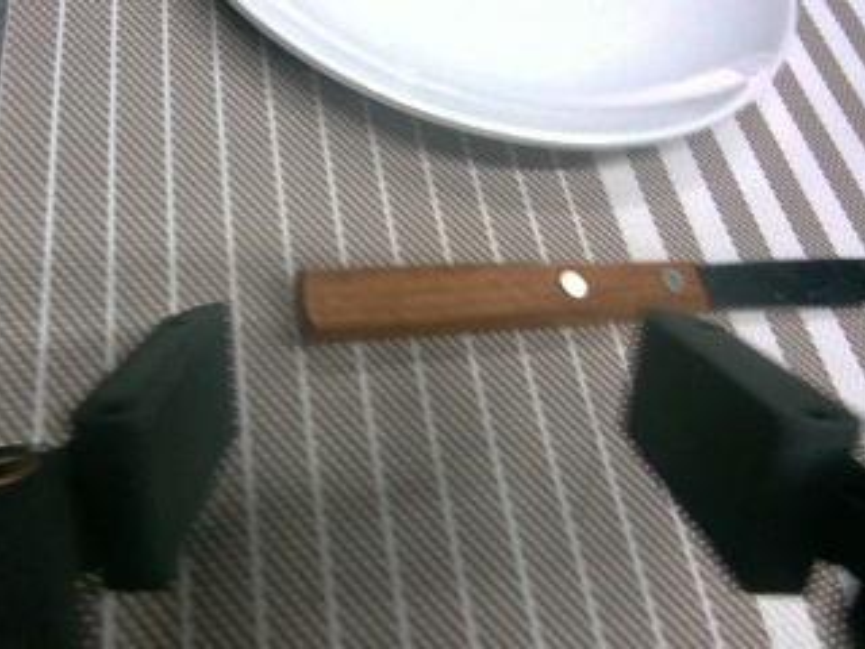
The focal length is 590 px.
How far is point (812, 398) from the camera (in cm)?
6.8
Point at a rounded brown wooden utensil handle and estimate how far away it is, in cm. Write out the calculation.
Position in the image: (414, 301)
Edges: (500, 266), (503, 328)
Size in the image = √((503 − 500)² + (328 − 266)²) = 62 px
Actual size ≈ 1.4 cm
Distance from the camera = focal length × actual size ÷ size in the image = 590 × 1.4 ÷ 62 = 13.3 cm
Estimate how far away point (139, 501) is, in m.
0.07
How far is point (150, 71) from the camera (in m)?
0.15
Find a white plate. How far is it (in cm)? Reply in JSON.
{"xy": [555, 74], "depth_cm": 17.4}
